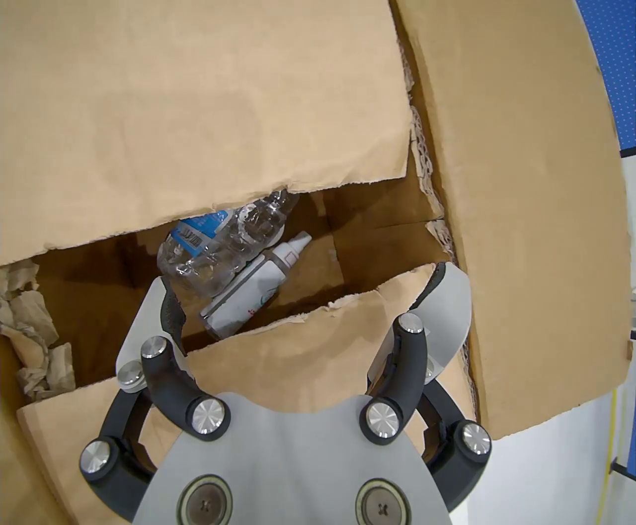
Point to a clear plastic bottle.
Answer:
(229,240)

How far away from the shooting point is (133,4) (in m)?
0.226

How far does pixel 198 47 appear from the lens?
0.250 meters

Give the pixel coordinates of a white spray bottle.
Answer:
(253, 292)
